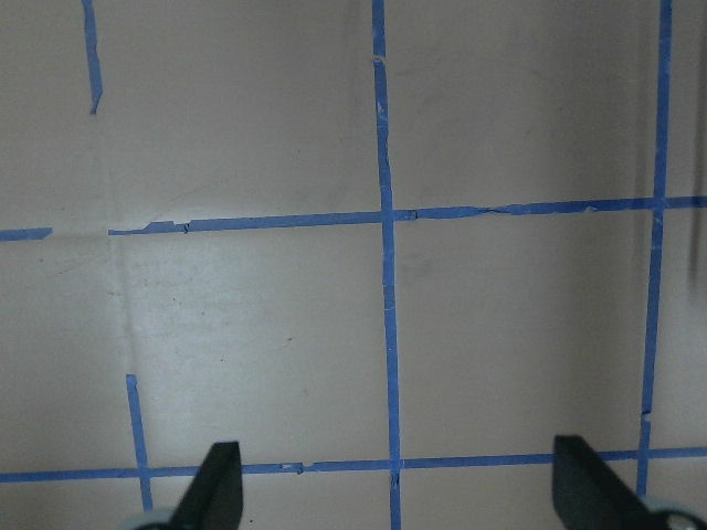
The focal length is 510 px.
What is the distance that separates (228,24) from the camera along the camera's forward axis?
0.43m

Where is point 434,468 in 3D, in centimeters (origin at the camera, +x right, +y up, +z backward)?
(7.7, -19.9, -50.2)

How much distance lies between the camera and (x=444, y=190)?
1.491 feet

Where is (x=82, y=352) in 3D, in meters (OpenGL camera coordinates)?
(-0.259, -0.083, -0.485)

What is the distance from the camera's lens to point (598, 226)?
18.03 inches

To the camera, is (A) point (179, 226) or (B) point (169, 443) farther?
(B) point (169, 443)

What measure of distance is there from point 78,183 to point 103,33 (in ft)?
0.43

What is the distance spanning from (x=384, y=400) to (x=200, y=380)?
176mm

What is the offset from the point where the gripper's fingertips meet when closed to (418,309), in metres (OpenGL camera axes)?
(0.046, 0.016, -0.314)

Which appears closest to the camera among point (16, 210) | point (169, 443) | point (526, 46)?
point (526, 46)

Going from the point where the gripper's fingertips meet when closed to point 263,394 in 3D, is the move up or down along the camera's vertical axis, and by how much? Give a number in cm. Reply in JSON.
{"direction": "down", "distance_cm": 6.6}

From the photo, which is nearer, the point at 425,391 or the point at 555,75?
the point at 555,75

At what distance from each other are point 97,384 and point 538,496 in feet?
1.45

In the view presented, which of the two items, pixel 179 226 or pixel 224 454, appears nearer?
pixel 224 454

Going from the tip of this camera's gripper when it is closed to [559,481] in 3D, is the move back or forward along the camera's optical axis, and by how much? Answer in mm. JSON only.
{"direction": "back", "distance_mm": 20}

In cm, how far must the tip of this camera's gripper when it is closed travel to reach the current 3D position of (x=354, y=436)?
35.4

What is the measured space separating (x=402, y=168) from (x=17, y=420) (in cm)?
44.3

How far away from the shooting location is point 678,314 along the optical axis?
1.545ft

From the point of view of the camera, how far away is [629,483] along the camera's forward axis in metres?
0.50

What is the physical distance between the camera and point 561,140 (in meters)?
0.45

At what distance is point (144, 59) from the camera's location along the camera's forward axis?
0.44m

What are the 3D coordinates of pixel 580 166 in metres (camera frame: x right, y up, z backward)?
(0.196, 0.087, -0.449)

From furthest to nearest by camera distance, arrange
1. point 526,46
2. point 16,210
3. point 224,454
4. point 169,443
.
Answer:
point 169,443
point 16,210
point 526,46
point 224,454

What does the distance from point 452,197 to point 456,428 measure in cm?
22.2

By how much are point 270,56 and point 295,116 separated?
2.09 inches

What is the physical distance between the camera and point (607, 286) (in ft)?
1.53

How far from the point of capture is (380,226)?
46.1 cm
